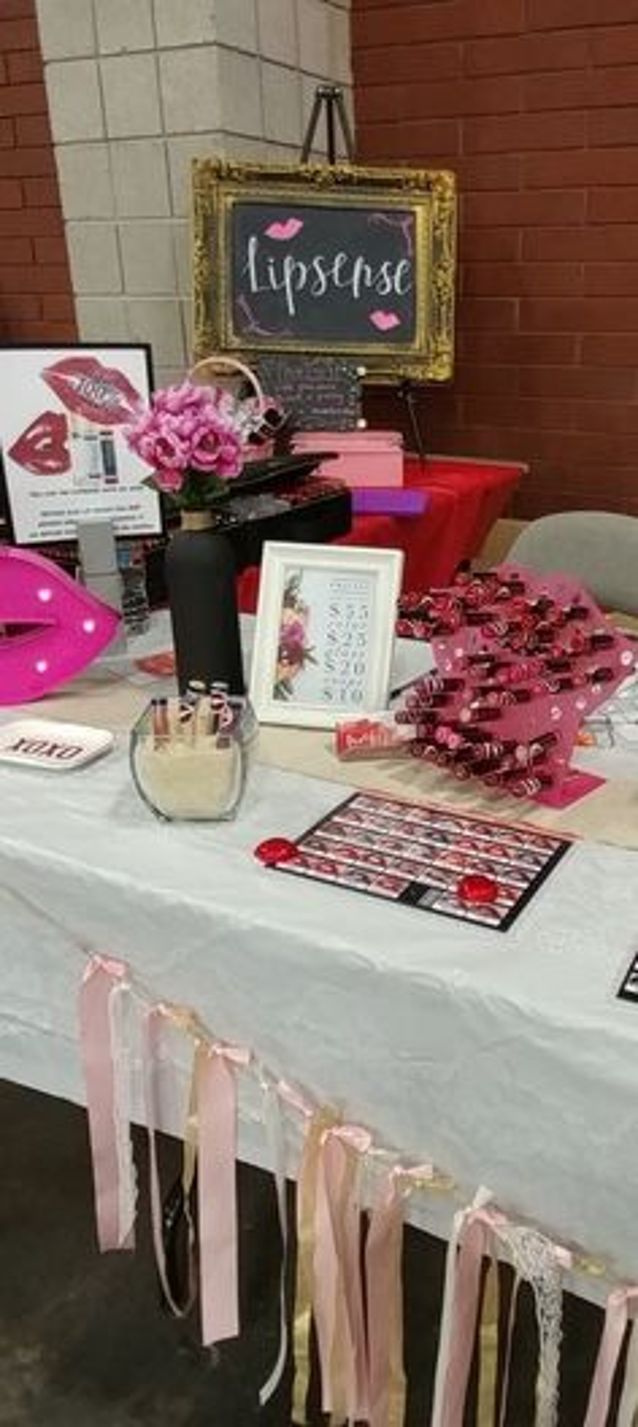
(1) Does the black vase sit beyond the 1 m mark from the camera? (yes/no)
Solution: Yes
(2) From the display card on table near (428, 858), how far is the pink rose bouquet near (190, 444)? A rough figure will do. Reply in plain English.
Solution: 0.7 m or so.
(3) The pink rose bouquet closer than 1 m to the lens? (yes/no)
Solution: No
(4) Which of the spot at (193, 414) and the spot at (420, 1109) is at the front, depth-wise? Reply in plain English.
Solution: Pretty sure it's the spot at (420, 1109).
(5) Need the closer of the spot at (109, 428) and the display card on table near (428, 858) to the camera. Reply in plain English.
Solution: The closer one is the display card on table near (428, 858).
(6) the spot at (431, 817) further than 3 m from cam
(yes/no)
Solution: No
(7) Using depth, how far is the spot at (109, 428) from the black vase near (204, 604)? A rough figure will do. Reply in plain English.
Solution: Roughly 0.6 m.
